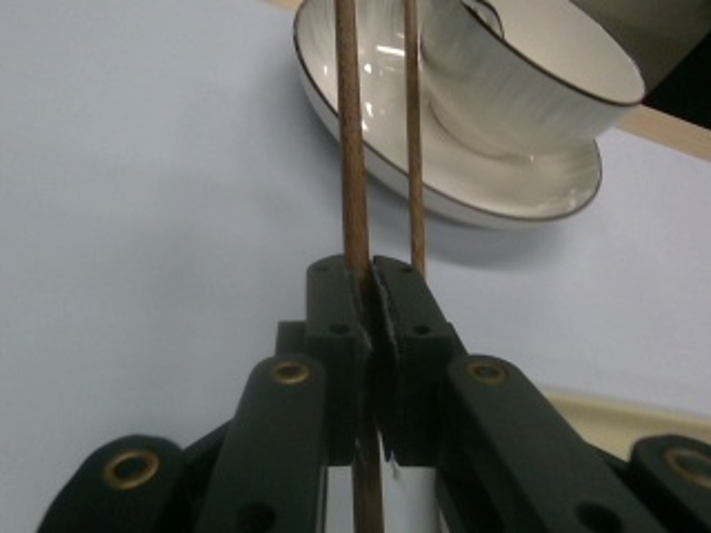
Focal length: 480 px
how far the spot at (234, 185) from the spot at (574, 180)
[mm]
180 mm
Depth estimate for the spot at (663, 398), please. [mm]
237 mm
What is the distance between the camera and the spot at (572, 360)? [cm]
22.7 cm
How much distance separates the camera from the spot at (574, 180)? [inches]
10.5 in
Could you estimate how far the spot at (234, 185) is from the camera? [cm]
20.3 cm
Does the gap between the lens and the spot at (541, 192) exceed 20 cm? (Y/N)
Y
